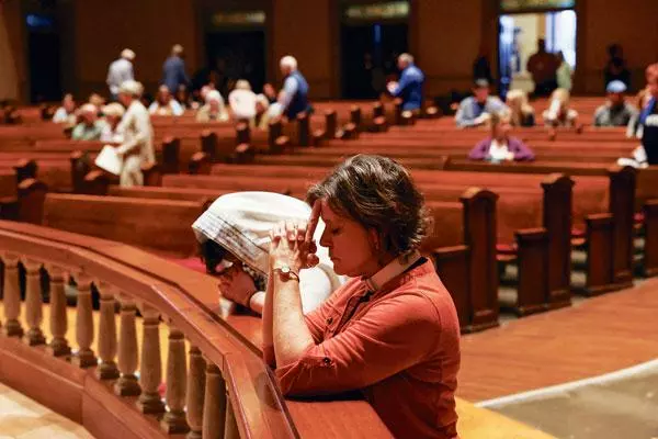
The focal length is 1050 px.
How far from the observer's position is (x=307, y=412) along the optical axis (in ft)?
6.55

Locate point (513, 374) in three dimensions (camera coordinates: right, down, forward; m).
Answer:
(0.86, 0.73, 4.93)

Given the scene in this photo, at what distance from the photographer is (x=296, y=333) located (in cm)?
215

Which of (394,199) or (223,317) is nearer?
(394,199)

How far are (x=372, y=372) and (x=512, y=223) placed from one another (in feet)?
15.1

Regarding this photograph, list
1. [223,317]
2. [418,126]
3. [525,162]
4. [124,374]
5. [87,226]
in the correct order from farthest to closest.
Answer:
[418,126], [525,162], [87,226], [124,374], [223,317]

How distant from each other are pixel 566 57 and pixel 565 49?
0.32 meters

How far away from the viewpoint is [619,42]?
16.8m

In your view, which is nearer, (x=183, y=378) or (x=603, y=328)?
(x=183, y=378)

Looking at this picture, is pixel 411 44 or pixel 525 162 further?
pixel 411 44

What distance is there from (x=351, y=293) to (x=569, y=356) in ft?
10.5

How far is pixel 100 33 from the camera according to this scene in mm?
21594

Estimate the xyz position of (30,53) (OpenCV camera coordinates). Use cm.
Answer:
(-599, -333, 2114)

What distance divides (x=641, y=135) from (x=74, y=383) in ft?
20.1

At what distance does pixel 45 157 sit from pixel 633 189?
17.9 feet

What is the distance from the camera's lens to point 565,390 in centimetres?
462

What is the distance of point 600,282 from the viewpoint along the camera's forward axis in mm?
6746

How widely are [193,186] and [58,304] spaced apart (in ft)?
11.8

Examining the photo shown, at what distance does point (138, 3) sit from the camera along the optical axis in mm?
21469

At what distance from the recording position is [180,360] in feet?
10.9

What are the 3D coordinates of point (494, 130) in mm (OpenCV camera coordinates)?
(1336, -723, 8531)

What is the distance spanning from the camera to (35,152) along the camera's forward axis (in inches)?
426

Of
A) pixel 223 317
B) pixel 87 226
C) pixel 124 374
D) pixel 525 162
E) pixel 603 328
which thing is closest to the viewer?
pixel 223 317
